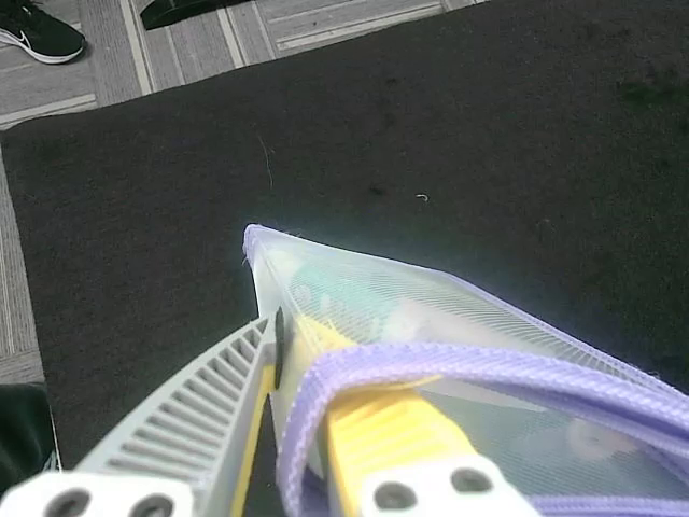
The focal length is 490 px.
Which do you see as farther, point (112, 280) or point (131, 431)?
point (112, 280)

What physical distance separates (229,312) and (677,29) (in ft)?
1.317

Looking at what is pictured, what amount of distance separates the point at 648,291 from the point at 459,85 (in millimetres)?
187

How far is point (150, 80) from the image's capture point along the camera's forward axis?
1.128 metres

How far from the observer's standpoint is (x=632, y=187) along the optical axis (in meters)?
0.328

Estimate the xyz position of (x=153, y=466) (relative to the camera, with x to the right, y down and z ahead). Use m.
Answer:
(-0.029, 0.035, 0.080)

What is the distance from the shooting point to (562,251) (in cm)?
31.3

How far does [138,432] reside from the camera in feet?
0.287

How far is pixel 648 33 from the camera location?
1.237 ft

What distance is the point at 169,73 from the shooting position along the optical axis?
1.128m

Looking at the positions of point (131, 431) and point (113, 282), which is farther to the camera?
point (113, 282)

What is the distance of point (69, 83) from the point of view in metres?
1.126

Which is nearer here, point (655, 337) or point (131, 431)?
point (131, 431)

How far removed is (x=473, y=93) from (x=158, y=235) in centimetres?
24.2

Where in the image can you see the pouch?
(431, 312)

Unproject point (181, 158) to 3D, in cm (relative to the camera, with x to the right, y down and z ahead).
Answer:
(-10.3, -6.4, 33.6)

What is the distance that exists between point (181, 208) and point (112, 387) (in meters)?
0.117

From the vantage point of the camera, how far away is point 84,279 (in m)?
0.305
